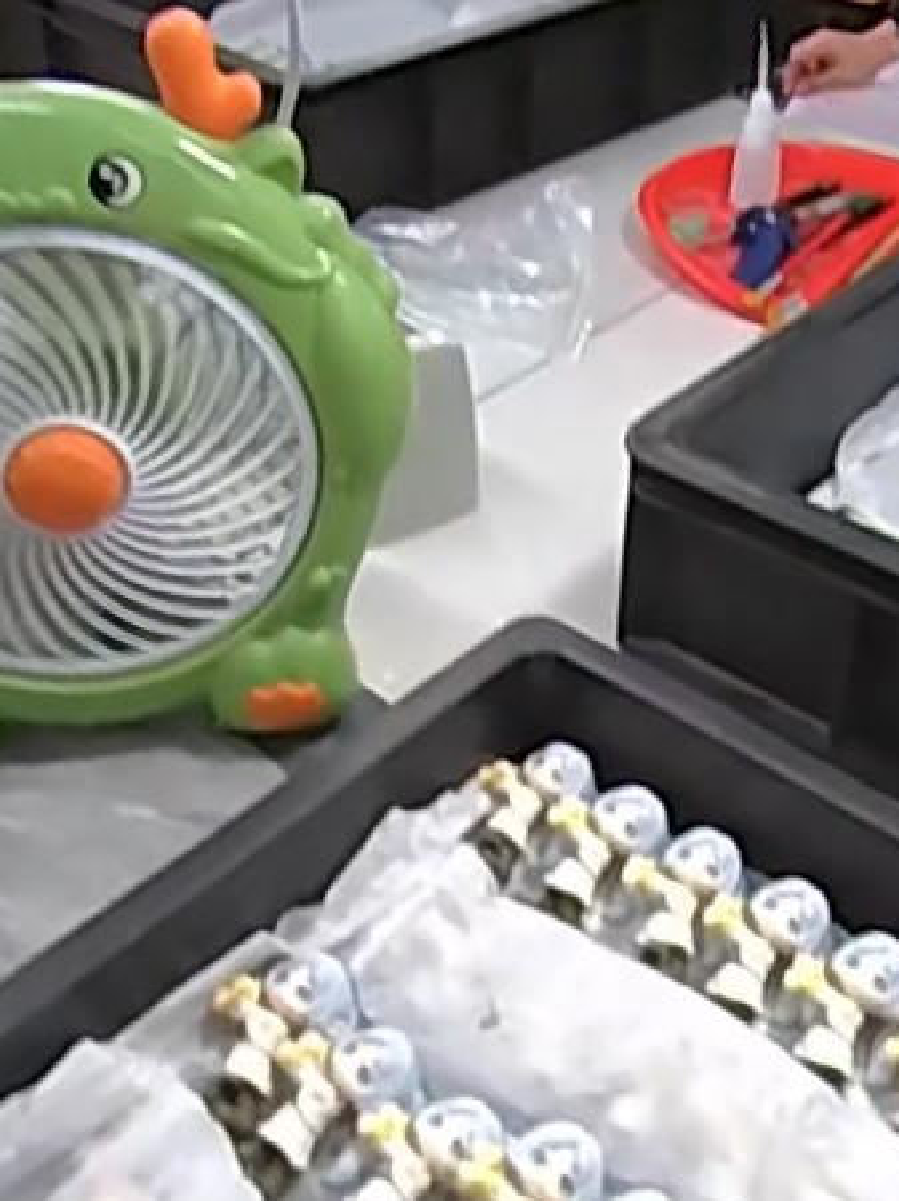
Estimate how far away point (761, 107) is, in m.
1.11
